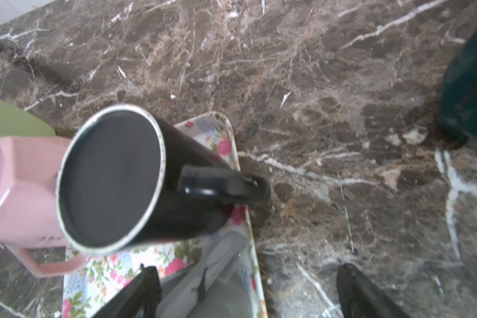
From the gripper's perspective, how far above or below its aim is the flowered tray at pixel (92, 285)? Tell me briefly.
123 millimetres down.
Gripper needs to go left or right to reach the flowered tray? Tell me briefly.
For the flowered tray, it's left.
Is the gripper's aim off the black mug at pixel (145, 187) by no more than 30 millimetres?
no
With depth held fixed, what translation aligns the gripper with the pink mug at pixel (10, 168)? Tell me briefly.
Shift it 140 millimetres to the left and 30 millimetres up.
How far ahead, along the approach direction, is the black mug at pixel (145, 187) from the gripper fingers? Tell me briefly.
Around 25 millimetres forward.
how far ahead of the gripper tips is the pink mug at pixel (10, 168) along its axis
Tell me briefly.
The pink mug at pixel (10, 168): 44 millimetres.
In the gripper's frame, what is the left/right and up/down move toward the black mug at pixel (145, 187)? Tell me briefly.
Move 52 millimetres to the left and 29 millimetres up.
